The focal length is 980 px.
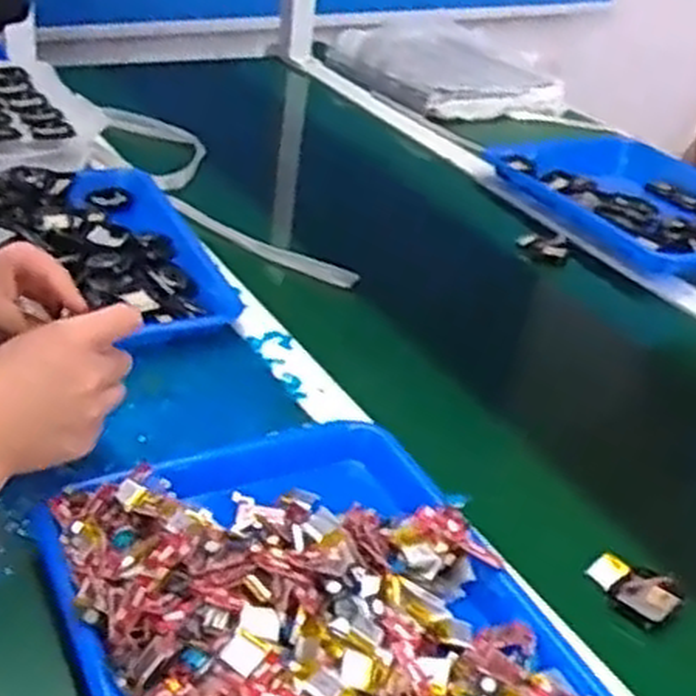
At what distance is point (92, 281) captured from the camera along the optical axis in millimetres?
828

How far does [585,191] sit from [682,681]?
0.676 meters

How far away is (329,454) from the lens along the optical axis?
65.8 cm

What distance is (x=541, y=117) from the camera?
141.2cm

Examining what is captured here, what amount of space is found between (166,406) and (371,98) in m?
0.786

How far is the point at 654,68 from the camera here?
7.113ft

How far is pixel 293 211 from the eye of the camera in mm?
1613

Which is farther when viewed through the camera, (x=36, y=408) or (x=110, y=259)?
(x=110, y=259)

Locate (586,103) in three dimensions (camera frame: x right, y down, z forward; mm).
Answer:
(508, -521, 2138)

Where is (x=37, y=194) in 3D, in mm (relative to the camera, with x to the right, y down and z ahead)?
(-299, -147, 948)

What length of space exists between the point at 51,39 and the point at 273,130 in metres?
0.364

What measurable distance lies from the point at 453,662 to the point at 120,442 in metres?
0.287

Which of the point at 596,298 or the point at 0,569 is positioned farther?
the point at 596,298

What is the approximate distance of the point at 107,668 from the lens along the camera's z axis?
0.486 m

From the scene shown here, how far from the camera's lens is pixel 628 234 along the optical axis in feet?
3.318

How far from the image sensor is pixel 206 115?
4.882 ft

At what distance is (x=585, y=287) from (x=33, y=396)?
61.1 centimetres

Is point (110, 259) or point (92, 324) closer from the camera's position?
point (92, 324)

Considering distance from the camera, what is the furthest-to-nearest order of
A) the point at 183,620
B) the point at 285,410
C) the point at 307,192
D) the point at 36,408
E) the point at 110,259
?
the point at 307,192, the point at 110,259, the point at 285,410, the point at 36,408, the point at 183,620

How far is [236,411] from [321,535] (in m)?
0.211

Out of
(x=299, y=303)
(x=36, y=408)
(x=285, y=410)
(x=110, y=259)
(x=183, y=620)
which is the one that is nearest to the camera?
(x=183, y=620)

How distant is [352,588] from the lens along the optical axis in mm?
520

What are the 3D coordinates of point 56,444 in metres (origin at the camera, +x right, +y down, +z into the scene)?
(-0.169, 0.056, 0.565)
